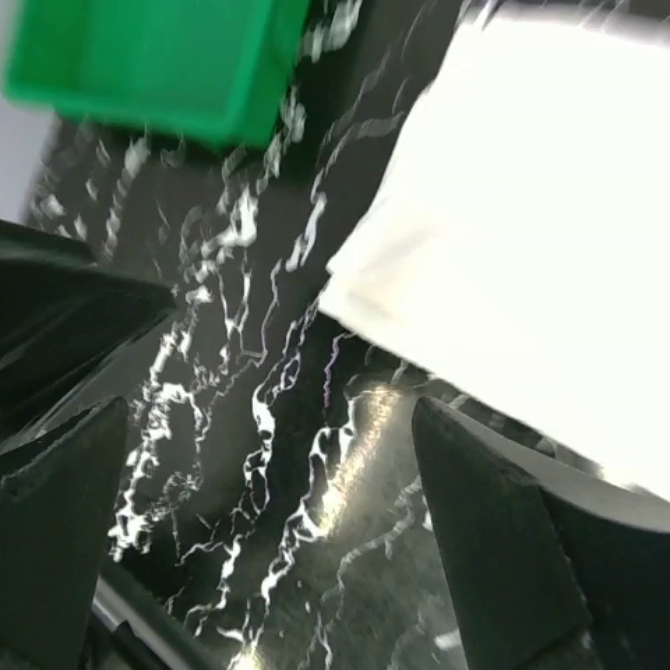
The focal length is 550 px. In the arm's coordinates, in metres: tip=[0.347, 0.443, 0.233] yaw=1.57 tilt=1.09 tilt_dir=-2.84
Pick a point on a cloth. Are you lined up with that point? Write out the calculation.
Cloth: pixel (531, 251)
Going straight down, the gripper lands at: (442, 412)
Offset right in the image ≈ 0.055 m
Offset up in the image ≈ 0.086 m
Image right, in the arm's axes = (cos(yaw), sin(yaw)) = (cos(1.57), sin(1.57)) = (0.001, 1.000)
Image up, in the arm's axes = (-sin(yaw), cos(yaw)) = (-1.000, 0.001)
Move = offset right × image right + offset up × image up = 0.055 × (0.001, 1.000) + 0.086 × (-1.000, 0.001) = (-0.086, 0.055) m
Target = tip + move = (0.347, 0.443) + (-0.086, 0.055) = (0.261, 0.498) m
Length of the move = √((-0.086)² + 0.055²) = 0.102 m
Lined up (within 0.02 m)? 0.102 ≥ 0.02, so no
